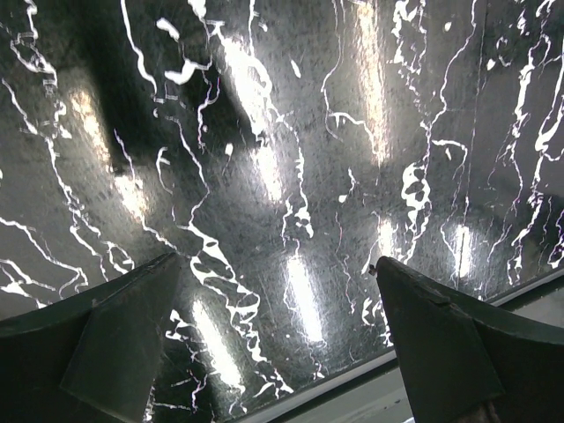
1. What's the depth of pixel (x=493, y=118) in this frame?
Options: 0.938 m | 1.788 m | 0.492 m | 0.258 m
0.258 m
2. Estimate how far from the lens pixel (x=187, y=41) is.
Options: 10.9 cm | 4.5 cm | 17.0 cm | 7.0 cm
17.0 cm
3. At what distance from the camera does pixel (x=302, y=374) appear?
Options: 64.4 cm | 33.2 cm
33.2 cm
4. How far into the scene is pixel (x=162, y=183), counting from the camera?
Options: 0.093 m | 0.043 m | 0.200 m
0.200 m
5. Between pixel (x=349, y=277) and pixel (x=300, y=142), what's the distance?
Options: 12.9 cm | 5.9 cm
12.9 cm
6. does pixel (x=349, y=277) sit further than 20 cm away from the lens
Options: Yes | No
Yes
